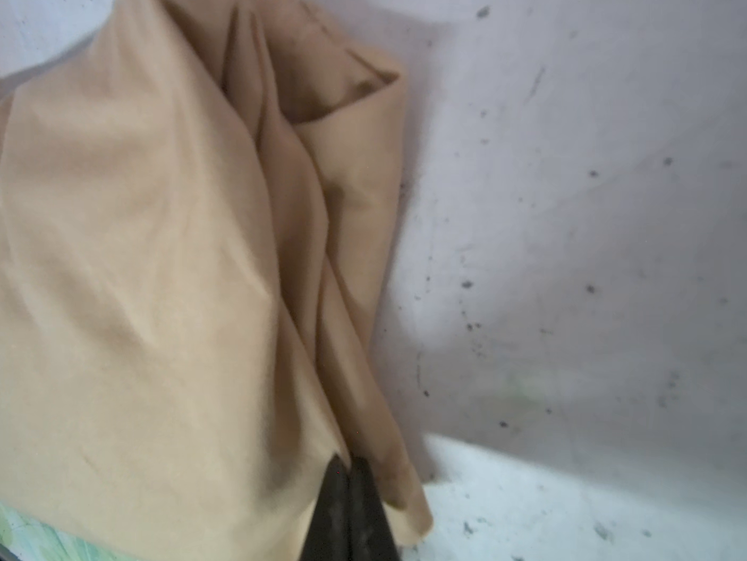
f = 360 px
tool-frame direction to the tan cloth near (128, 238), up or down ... up
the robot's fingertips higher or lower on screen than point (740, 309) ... lower
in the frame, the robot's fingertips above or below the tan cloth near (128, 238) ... below
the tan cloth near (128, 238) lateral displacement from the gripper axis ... 50 millimetres to the left
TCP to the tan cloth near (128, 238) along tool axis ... 17 millimetres
